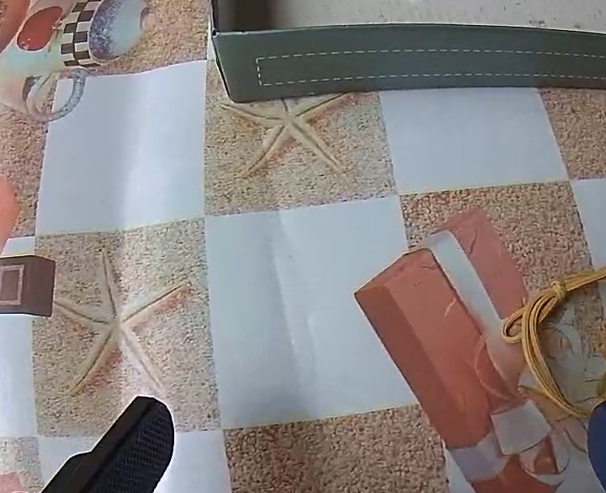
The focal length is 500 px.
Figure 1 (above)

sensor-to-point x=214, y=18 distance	14.1 cm.
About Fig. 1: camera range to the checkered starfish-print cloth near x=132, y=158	16.6 cm.
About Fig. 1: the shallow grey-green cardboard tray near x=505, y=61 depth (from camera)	15.5 cm.
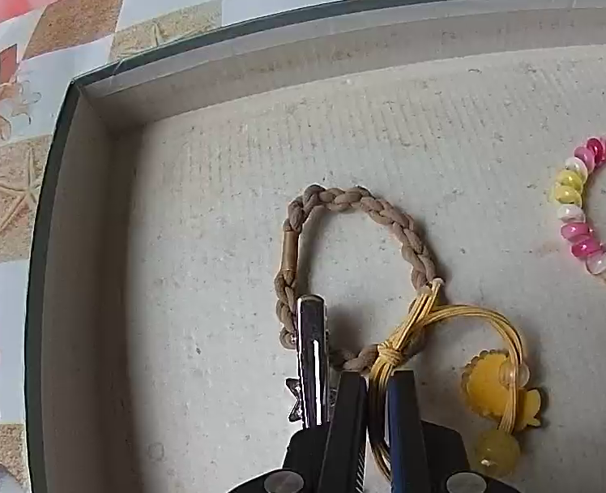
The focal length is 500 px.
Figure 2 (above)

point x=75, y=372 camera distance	14.2 cm.
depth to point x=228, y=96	19.4 cm.
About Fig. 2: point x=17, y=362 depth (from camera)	16.4 cm.
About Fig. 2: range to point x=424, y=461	7.7 cm.
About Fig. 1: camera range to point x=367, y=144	16.5 cm.
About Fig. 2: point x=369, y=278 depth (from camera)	15.0 cm.
